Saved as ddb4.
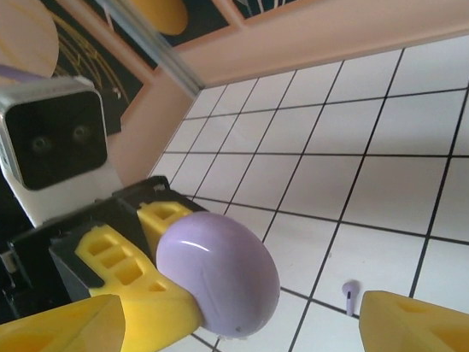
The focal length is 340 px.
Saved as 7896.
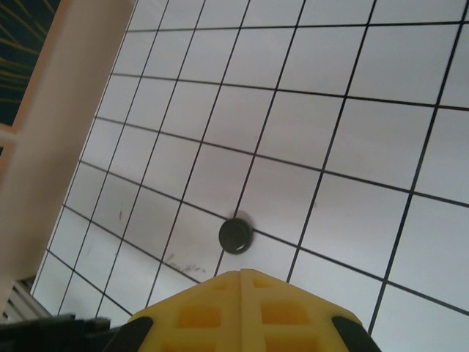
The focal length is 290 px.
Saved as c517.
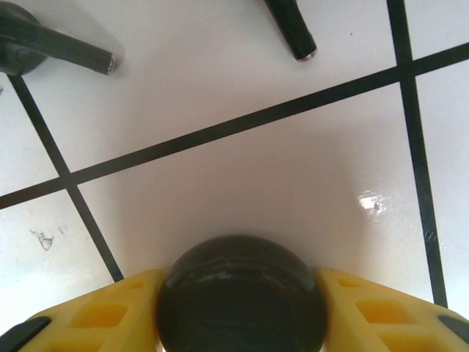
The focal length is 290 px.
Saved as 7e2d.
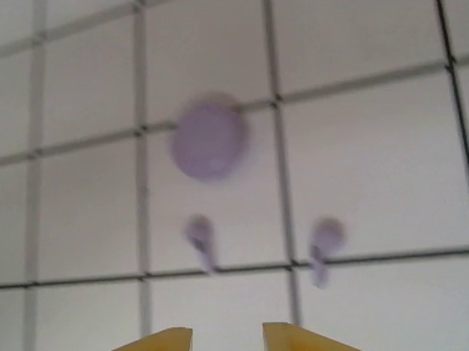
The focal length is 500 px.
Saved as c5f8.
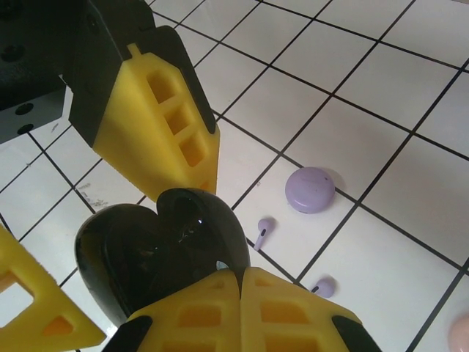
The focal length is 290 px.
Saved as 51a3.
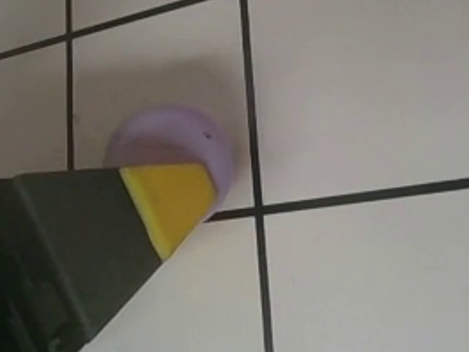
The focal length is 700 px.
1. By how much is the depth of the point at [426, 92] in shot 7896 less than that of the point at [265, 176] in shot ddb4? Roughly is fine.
22 cm
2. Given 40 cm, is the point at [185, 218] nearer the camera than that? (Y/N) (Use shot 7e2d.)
Y
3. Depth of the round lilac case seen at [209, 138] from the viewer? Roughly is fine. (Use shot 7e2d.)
30 cm
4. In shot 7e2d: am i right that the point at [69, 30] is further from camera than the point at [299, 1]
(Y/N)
Y
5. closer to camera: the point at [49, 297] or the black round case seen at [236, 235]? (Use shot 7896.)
The black round case seen at [236, 235]
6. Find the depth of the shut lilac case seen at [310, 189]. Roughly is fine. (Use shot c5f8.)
29 cm
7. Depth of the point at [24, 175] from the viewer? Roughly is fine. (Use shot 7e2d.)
38 cm
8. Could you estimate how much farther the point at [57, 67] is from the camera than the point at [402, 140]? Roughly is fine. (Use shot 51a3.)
9 cm
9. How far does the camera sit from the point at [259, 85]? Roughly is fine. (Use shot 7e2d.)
31 cm
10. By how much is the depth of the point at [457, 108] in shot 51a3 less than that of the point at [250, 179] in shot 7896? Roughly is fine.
16 cm
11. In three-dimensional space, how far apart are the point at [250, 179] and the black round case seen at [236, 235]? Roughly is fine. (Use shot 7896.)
8 cm
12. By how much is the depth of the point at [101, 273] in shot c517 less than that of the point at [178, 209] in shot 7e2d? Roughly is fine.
22 cm
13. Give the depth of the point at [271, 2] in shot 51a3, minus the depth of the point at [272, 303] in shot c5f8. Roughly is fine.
23 cm
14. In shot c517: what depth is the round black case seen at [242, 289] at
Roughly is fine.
7 cm
